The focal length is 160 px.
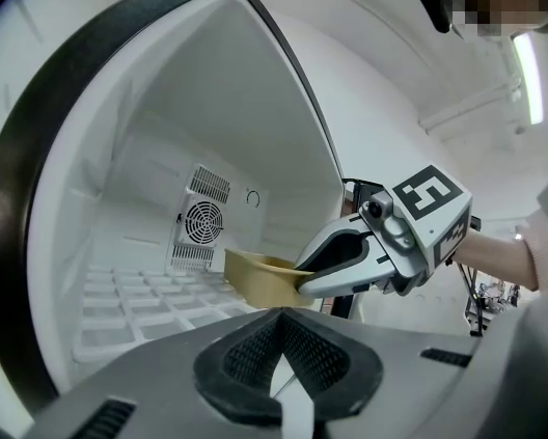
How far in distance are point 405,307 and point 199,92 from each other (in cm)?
52.8

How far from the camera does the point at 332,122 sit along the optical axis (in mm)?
838

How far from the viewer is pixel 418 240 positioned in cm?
11.0

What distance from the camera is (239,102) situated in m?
0.163

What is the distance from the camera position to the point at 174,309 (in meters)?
0.104

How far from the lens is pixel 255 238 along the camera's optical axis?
0.414m

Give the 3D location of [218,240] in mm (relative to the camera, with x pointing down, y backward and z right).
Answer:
(43, -318, -117)

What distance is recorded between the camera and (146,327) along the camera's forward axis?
0.230 feet

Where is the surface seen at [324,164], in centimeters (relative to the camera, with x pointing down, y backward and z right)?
(-9.8, -26.3, 8.9)

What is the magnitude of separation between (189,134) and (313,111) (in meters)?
0.208

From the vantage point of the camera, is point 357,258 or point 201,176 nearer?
point 357,258

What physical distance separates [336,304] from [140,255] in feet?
1.206

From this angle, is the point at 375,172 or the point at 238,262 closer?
the point at 238,262

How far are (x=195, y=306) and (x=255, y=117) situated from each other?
227mm

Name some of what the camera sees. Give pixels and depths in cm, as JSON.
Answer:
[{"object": "round fan grille", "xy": [201, 226], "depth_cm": 27.6}]

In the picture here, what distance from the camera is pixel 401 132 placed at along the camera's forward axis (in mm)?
1044

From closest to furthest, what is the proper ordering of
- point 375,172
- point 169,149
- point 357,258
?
point 357,258 < point 169,149 < point 375,172

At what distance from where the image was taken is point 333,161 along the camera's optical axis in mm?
250
